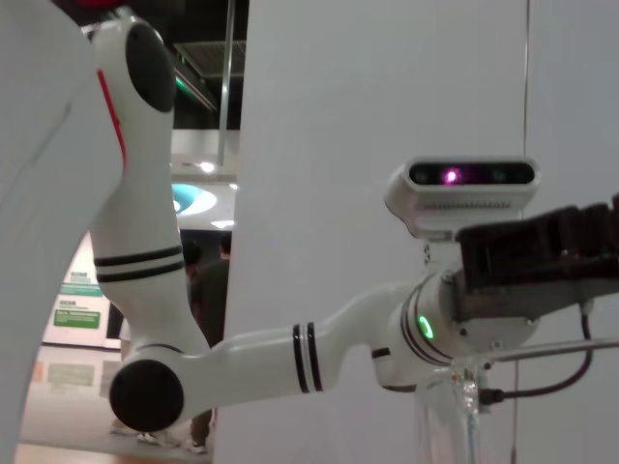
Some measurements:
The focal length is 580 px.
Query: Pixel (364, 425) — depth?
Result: 77.7 cm
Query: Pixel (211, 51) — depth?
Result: 413.9 cm
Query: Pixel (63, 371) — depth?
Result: 475.0 cm
